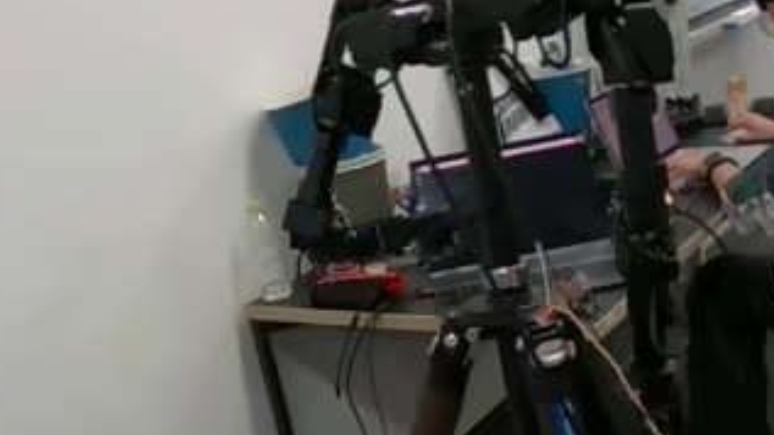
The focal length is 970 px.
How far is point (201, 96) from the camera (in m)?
1.866
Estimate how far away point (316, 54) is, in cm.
211.9
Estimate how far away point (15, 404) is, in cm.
159.5
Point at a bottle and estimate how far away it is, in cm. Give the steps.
Location: (262, 255)
Endpoints: (247, 215), (275, 301)
Size in pixels = √((275 − 247)² + (301 − 215)²) = 90 px
True size ≈ 18.8 cm
Depth = focal length × true size ÷ size in pixels = 970 × 18.8 ÷ 90 = 202.6 cm
